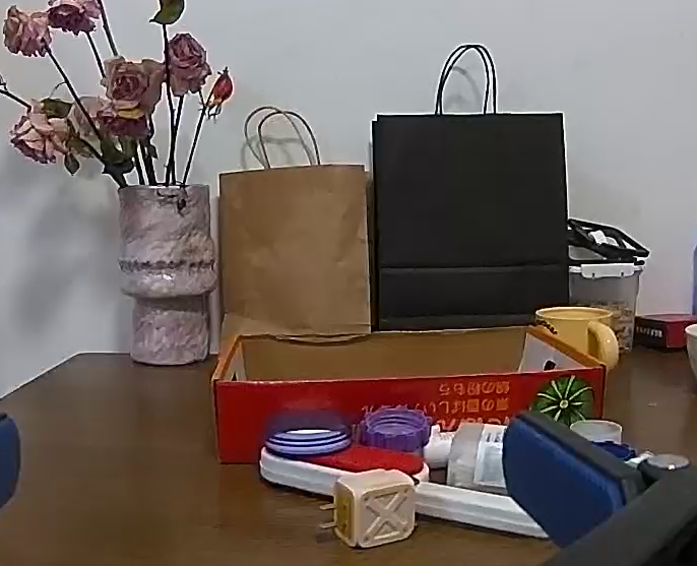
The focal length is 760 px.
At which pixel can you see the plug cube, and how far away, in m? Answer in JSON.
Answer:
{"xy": [375, 509], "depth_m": 0.455}

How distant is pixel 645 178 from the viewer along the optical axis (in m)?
1.08

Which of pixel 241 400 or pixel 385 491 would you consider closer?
pixel 385 491

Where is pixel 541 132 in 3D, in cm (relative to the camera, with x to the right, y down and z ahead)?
(25.7, -19.5, 96.9)

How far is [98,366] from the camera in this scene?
0.97 m

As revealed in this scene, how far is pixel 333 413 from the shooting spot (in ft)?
2.00

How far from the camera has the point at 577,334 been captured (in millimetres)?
859

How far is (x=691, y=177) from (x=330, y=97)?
0.57 m

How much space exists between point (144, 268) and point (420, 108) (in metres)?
0.45

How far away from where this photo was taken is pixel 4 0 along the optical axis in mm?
1054

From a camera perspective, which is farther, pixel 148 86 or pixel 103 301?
pixel 103 301

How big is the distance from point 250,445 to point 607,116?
762mm

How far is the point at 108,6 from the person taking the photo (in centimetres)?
105.6

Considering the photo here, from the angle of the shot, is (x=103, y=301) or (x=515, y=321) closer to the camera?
(x=515, y=321)

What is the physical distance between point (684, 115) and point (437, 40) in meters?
0.40

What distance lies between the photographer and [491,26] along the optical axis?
3.481 feet

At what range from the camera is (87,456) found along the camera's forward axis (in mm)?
616

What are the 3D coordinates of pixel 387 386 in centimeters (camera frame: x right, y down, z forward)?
(3.2, 8.3, 60.8)
